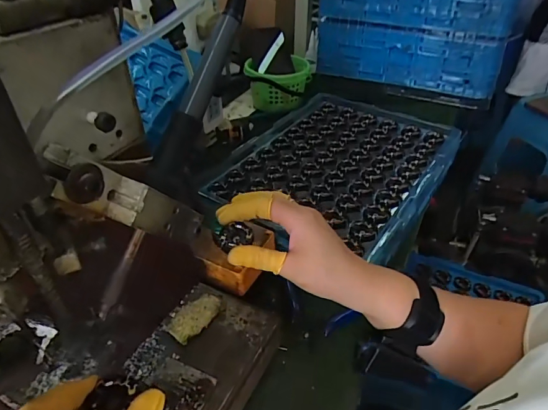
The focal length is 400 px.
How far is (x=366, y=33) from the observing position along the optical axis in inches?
31.97

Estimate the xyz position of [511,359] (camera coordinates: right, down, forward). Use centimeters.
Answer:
(21.9, 14.3, 35.9)

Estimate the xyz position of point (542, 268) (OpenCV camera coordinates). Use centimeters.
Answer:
(67.1, 15.8, 97.4)

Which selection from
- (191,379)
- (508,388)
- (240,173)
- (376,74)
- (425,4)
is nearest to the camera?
(508,388)

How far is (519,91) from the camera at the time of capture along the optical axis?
1.487 metres

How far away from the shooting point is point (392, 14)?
0.780 meters

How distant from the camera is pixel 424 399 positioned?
59.5 centimetres

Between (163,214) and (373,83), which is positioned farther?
(373,83)

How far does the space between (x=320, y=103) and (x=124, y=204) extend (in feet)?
1.998

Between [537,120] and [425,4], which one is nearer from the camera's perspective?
[425,4]

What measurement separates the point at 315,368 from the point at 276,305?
0.260ft

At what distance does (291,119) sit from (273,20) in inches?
18.20

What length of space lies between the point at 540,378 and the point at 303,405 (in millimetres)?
191

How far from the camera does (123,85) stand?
0.196m

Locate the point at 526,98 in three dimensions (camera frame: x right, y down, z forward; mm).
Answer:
(909, -384, 1413)

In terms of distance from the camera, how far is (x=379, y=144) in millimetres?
633

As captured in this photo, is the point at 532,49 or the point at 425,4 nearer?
the point at 425,4

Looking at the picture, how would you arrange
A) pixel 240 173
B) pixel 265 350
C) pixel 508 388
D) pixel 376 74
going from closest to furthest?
pixel 508 388 < pixel 265 350 < pixel 240 173 < pixel 376 74

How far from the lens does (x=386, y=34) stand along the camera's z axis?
2.615 feet

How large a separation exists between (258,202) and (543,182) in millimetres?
876

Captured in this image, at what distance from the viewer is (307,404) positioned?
1.164ft

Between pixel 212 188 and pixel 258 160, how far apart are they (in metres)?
0.096

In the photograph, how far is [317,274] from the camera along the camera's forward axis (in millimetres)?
343
